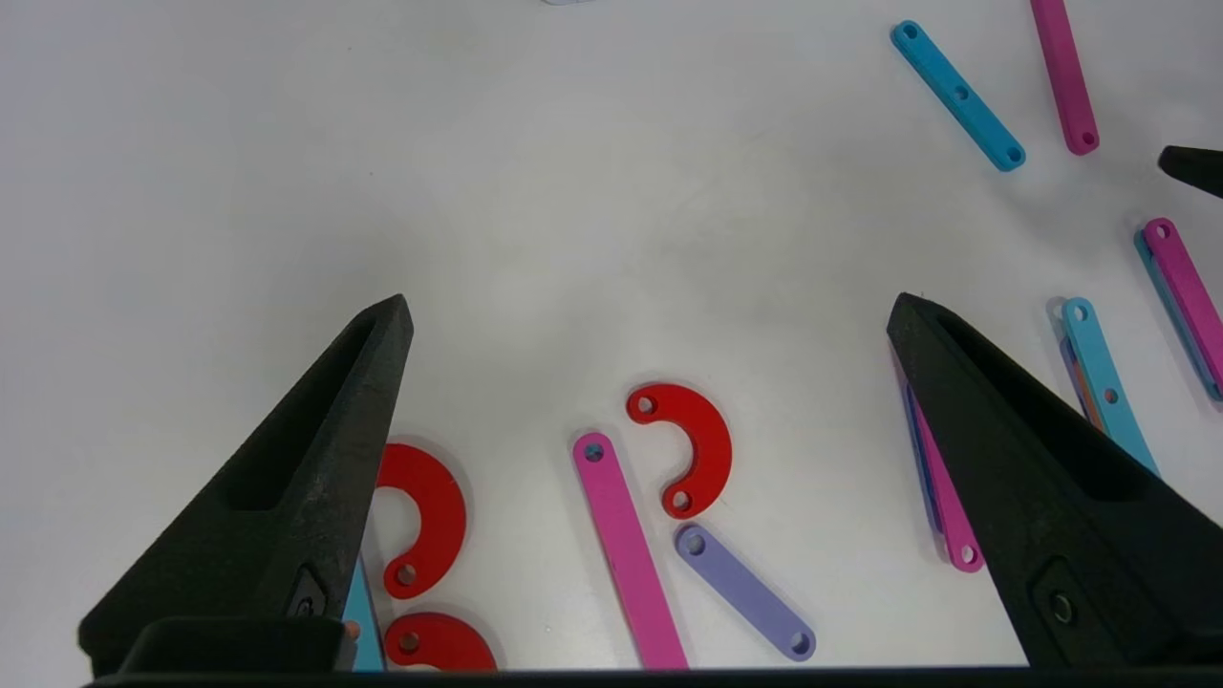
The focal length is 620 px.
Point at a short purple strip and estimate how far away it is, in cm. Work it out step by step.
Location: (745, 591)
Endpoints: (678, 528), (811, 655)
Size in the image = √((811 - 678)² + (655 - 528)²) = 184 px
Real size ≈ 9.2 cm
Distance from the camera = focal length · real size / size in the image = 620 · 9.2 / 184 = 31.0 cm
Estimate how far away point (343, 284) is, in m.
0.305
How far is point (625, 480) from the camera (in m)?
0.308
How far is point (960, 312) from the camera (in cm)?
36.1
